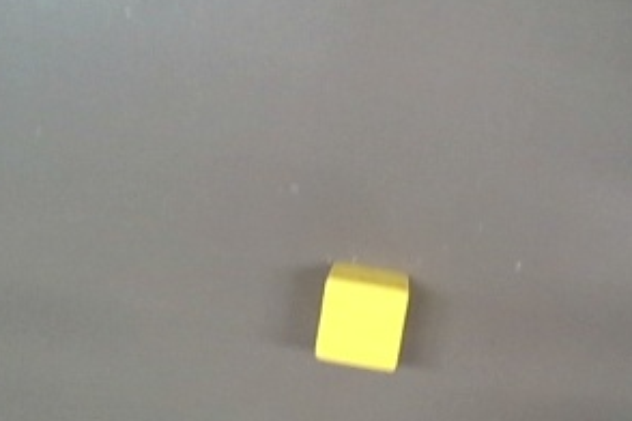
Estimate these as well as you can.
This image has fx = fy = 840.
> For this image, determine the depth of the block @ (364, 299). (in cm) Number only.
48.9
> What's the minimum gripper opening that fits around the block @ (364, 299)? (in cm) Number only.
4.8
